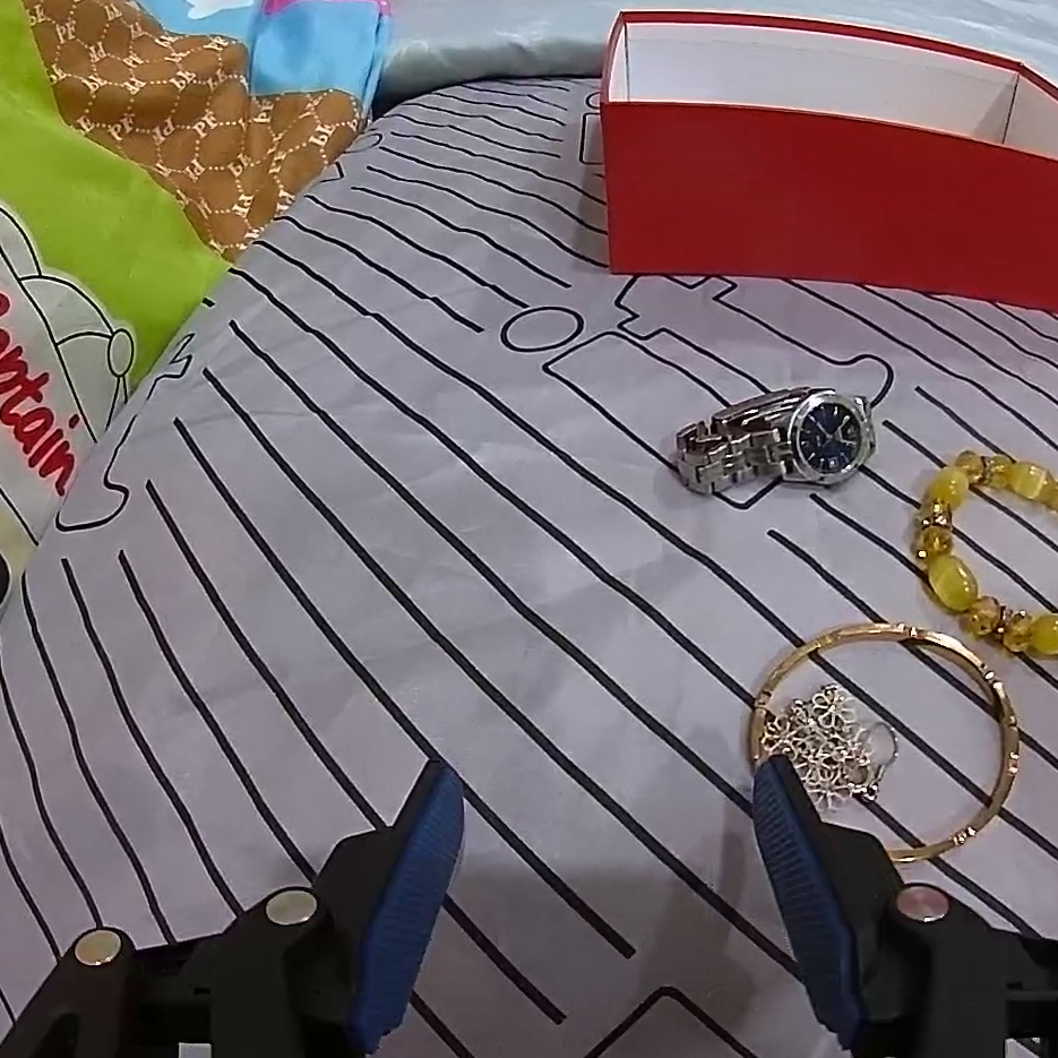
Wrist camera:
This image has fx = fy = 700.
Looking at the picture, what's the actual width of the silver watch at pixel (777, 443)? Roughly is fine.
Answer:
24 millimeters
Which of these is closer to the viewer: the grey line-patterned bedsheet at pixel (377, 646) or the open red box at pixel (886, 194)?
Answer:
the grey line-patterned bedsheet
